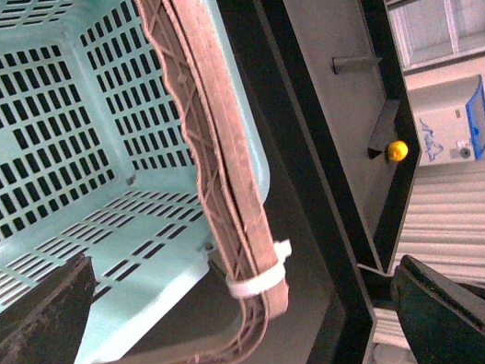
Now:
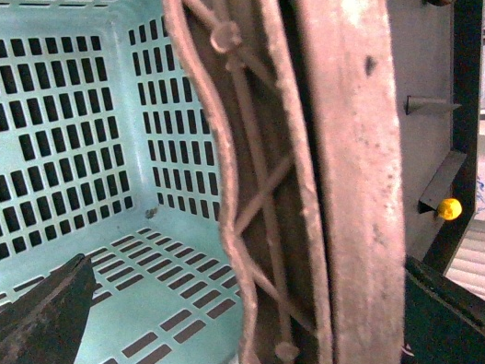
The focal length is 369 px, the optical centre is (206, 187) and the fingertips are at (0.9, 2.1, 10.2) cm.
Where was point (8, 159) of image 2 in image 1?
[8, 150]
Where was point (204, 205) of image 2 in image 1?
[170, 156]
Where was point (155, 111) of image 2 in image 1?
[115, 93]
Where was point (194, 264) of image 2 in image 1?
[172, 199]
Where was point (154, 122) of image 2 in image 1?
[116, 103]
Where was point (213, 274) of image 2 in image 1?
[187, 201]
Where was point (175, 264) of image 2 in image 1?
[157, 203]
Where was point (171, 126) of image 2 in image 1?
[130, 102]
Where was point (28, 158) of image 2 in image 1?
[24, 147]
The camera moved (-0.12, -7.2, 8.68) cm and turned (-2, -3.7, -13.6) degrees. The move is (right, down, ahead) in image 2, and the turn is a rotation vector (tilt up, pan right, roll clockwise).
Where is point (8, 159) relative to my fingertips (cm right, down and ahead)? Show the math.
Same point in image 1: (8, 150)
Lens distortion: small
With the camera's turn undone = (8, 150) rotated by (2, 3.7, 13.6) degrees = (52, 97)
Parallax in y = 97 − 159 = -62 px
Pixels from centre = 97 − 187 = -90 px
Depth = (focal length × move down − pixels from centre × move ahead) / parallax = (369 × (-7.2) − (-90) × 8.68) / (-62) = (-2656.8 − (-781.2)) / (-62) = -1875.6 / (-62) = 30.3 cm
Right of the camera = (x − centre x) × depth / focal length = (8 − 206) × 30.3 / 369 = -16.3 cm
Down from the camera = (y − centre y) × depth / focal length = (159 − 187) × 30.3 / 369 = -2.3 cm
Offset = (right, down, depth) − fingertips = (-16.3, -2.3, 30.3) − (0.9, 2.1, 10.2) = (-17.2, -4.4, 20.1) cm
Between the fingers? no
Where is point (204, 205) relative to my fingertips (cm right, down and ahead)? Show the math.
Same point in image 1: (170, 156)
Lens distortion: small
With the camera's turn undone = (170, 156) rotated by (2, 3.7, 13.6) degrees = (203, 138)
Parallax in y = 138 − 205 = -67 px
Pixels from centre = 138 − 187 = -49 px
Depth = (focal length × move down − pixels from centre × move ahead) / parallax = (369 × (-7.2) − (-49) × 8.68) / (-67) = (-2656.8 − (-425.32)) / (-67) = -2231.48 / (-67) = 33.3 cm
Right of the camera = (x − centre x) × depth / focal length = (204 − 206) × 33.3 / 369 = -0.2 cm
Down from the camera = (y − centre y) × depth / focal length = (205 − 187) × 33.3 / 369 = 1.6 cm
Offset = (right, down, depth) − fingertips = (-0.2, 1.6, 33.3) − (0.9, 2.1, 10.2) = (-1.1, -0.5, 23.1) cm
Between the fingers? no
